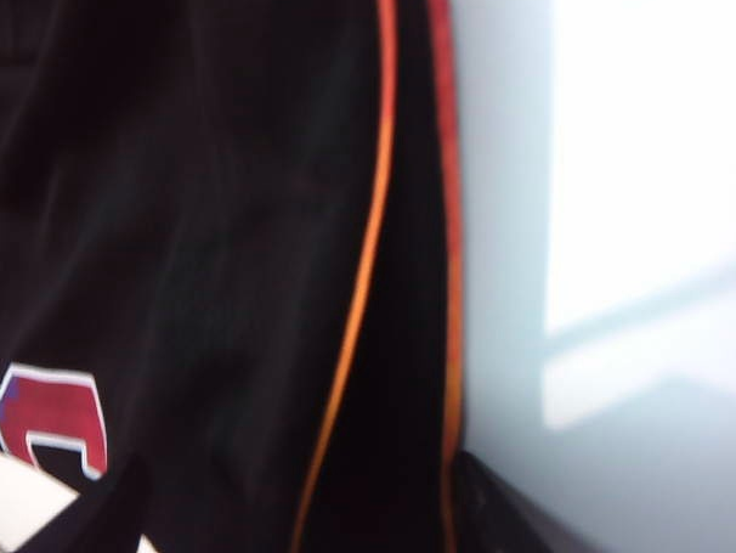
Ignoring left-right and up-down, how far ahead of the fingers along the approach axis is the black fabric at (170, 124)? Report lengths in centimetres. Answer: 7.9 cm
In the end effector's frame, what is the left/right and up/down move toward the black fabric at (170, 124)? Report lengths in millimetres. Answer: 42 mm left, then 36 mm up
